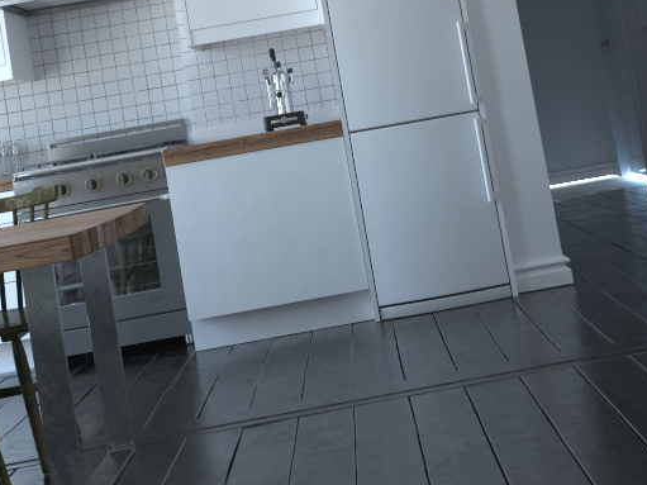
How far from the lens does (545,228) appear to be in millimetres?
4952

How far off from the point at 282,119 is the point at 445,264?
0.99 m

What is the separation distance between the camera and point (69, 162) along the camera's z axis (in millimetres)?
5263

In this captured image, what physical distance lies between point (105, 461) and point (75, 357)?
2.04 metres

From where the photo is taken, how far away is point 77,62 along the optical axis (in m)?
5.68

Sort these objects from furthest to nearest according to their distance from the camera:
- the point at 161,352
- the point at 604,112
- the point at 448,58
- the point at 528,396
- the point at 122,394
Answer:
the point at 604,112 > the point at 161,352 > the point at 448,58 > the point at 122,394 > the point at 528,396

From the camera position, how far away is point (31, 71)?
5635 mm

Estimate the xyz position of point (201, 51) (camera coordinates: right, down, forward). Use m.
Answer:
(-0.61, -0.94, 5.52)

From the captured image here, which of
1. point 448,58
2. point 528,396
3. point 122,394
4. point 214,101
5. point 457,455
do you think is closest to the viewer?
point 457,455

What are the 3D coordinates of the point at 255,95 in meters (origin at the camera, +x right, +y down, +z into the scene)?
(-0.34, -0.72, 5.53)

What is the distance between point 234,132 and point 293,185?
31.2 inches

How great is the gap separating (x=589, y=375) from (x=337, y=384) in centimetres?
90

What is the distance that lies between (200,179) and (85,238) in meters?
2.01

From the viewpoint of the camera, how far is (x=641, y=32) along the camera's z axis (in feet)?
26.0

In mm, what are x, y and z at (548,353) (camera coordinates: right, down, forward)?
(745, 360, 3792)

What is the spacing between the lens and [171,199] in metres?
4.90

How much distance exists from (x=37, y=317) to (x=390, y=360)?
61.8 inches

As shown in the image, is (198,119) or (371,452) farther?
(198,119)

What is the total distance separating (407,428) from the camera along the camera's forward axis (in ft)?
10.7

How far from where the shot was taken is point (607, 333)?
3.93 meters

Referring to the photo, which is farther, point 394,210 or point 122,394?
point 394,210

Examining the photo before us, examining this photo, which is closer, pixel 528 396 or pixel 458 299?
pixel 528 396

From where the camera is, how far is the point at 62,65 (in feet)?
18.6
